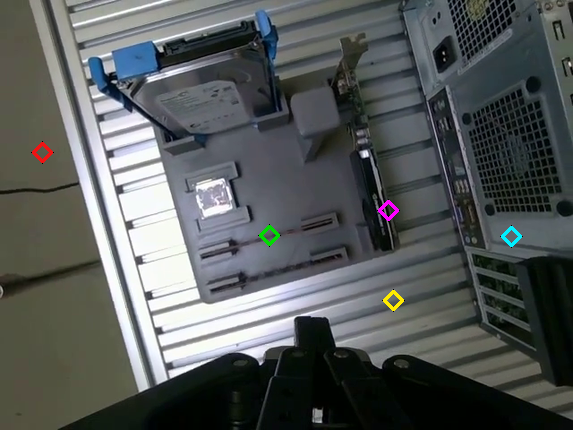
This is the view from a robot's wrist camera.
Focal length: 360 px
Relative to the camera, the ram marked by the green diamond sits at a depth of 0.37 m.
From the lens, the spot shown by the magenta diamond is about 0.30 m away.
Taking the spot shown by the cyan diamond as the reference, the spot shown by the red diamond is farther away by 0.89 m.
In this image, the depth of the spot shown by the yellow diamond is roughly 0.38 m.
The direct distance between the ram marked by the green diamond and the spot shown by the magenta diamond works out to 0.13 m.
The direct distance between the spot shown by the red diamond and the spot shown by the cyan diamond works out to 1.37 m.
